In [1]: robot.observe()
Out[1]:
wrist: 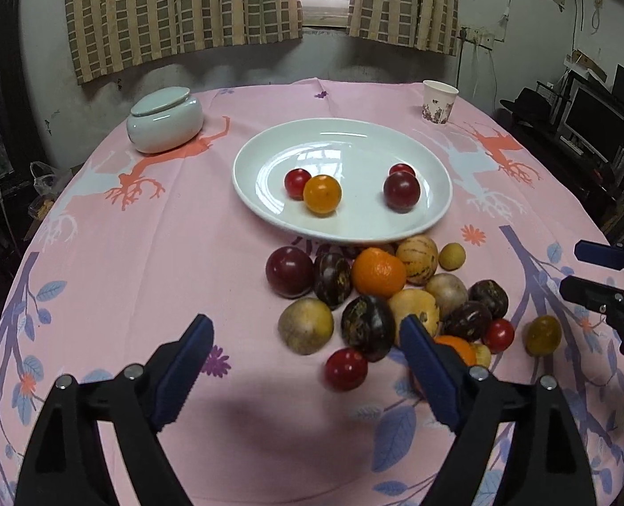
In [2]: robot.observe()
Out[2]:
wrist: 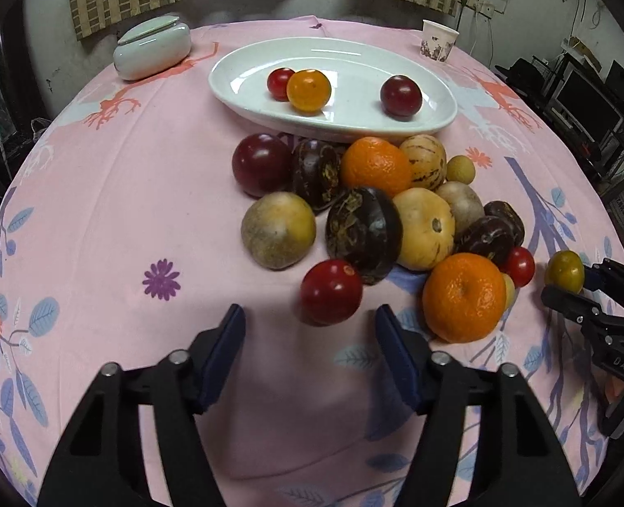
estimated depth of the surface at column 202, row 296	0.127 m.
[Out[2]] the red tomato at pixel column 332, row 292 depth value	0.106 m.
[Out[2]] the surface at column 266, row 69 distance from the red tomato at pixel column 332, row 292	0.274 m.
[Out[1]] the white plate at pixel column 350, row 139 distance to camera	0.373 m.
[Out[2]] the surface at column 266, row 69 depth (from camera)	0.238 m.
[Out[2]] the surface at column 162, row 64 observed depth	0.252 m.
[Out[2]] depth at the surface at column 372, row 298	0.134 m.
